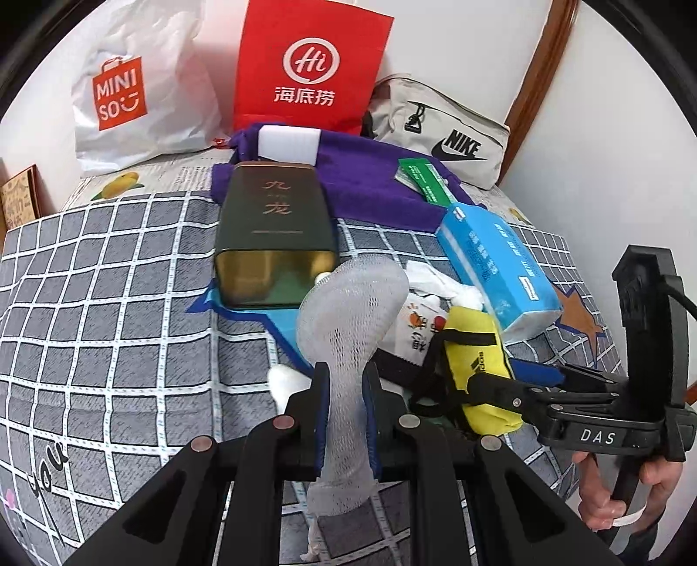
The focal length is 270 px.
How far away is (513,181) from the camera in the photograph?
0.636 metres

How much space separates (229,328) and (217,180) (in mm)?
142

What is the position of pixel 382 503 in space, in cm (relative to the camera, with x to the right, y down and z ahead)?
(2.3, 12.2, 12.8)

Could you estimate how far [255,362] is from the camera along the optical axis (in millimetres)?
168

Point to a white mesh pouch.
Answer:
[353, 314]

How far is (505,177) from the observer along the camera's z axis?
65.9 cm

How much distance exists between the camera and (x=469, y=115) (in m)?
0.411

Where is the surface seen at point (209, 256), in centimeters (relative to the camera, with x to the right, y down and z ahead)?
(-11.5, -4.0, 20.7)

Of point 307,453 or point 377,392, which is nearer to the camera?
point 307,453

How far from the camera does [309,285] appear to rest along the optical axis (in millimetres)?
186

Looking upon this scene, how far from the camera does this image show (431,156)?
1.397 feet

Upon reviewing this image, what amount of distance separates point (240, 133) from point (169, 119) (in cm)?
11.1

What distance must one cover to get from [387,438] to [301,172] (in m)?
0.214

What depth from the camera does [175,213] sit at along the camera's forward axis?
217 millimetres

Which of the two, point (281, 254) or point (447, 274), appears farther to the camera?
point (447, 274)

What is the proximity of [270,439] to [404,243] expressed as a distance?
25.8 cm

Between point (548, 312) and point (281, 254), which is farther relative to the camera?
point (548, 312)

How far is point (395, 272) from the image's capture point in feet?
0.408

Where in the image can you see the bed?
(108, 305)
